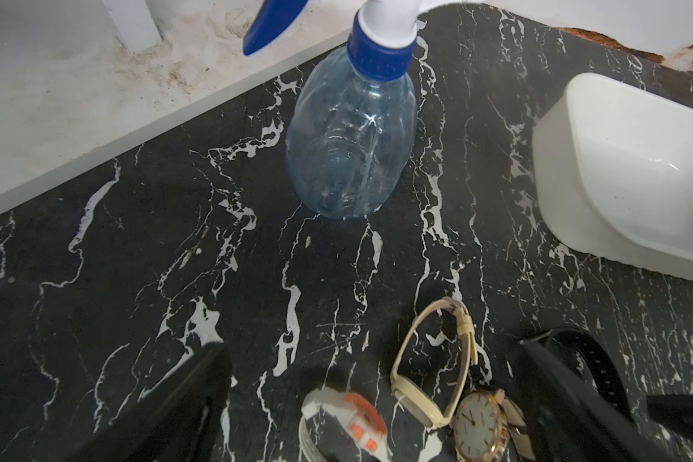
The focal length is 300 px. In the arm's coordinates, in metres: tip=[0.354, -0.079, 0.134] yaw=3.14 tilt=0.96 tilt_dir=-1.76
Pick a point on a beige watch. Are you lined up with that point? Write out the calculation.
Beige watch: at (488, 417)
Where the gripper would land if lowered vertically: (327, 353)
Gap right in the picture ≈ 0.097 m
Gap up in the picture ≈ -0.034 m
Picture right, in the arm's axes = (cos(yaw), sin(yaw)) = (cos(3.14), sin(3.14)) = (-1.000, 0.002)
Picture up, in the arm's axes = (-sin(yaw), cos(yaw)) = (-0.002, -1.000)
Move = gap right × picture right + gap up × picture up = 0.097 × (-1.000, 0.002) + (-0.034) × (-0.002, -1.000) = (-0.097, 0.034) m
Target = tip + move = (0.354, -0.079) + (-0.097, 0.034) = (0.257, -0.045) m
Length of the move = √((-0.097)² + 0.034²) = 0.103 m
Lined up (within 0.02 m)? 0.103 ≥ 0.02, so no
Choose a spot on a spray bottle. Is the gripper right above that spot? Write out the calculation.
Spray bottle: at (351, 131)
Where the gripper would land if lowered vertically: (327, 353)
Gap right in the picture ≈ -0.005 m (measured parallel to the ground, though from here the point appears right of the landing spot)
Gap up in the picture ≈ 0.096 m
Picture right, in the arm's axes = (cos(yaw), sin(yaw)) = (cos(3.14), sin(3.14)) = (-1.000, 0.002)
Picture up, in the arm's axes = (-sin(yaw), cos(yaw)) = (-0.002, -1.000)
Move = gap right × picture right + gap up × picture up = -0.005 × (-1.000, 0.002) + 0.096 × (-0.002, -1.000) = (0.005, -0.096) m
Target = tip + move = (0.354, -0.079) + (0.005, -0.096) = (0.359, -0.175) m
Length of the move = √(0.005² + (-0.096)²) = 0.096 m
Lined up (within 0.02 m)? 0.096 ≥ 0.02, so no
